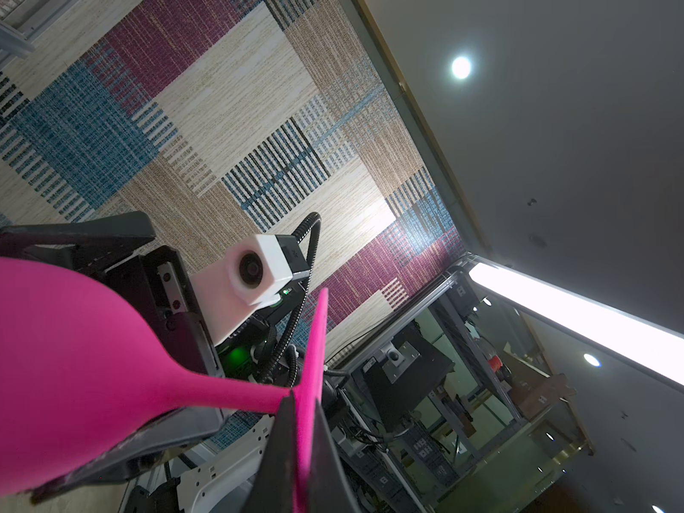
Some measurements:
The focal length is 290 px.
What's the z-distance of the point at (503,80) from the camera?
I'd say 1886mm.
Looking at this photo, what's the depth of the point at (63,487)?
Maybe 111mm.
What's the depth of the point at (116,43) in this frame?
507mm, roughly.
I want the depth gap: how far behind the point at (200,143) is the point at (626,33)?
Roughly 771mm farther from the camera.
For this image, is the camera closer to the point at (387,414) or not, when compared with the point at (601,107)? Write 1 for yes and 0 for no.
1
